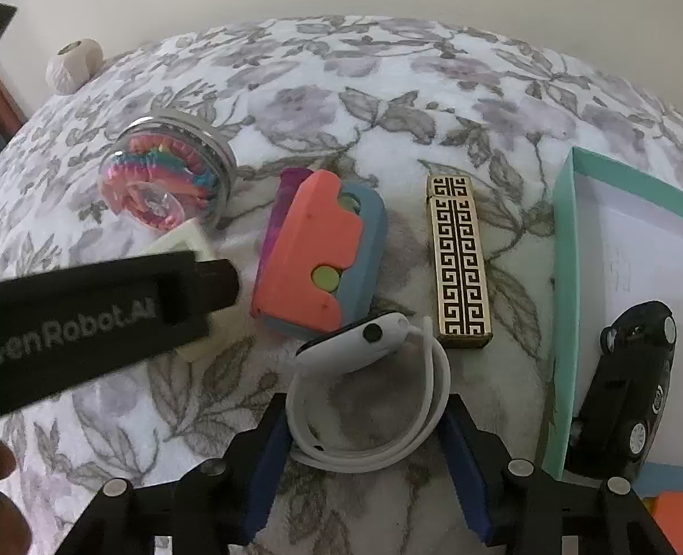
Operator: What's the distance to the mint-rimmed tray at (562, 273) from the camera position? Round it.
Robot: Approximately 12cm
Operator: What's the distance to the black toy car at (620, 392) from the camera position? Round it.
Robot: Approximately 9cm
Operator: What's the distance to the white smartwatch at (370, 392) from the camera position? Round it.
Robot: Approximately 13cm
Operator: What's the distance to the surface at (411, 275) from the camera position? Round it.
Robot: Approximately 15cm
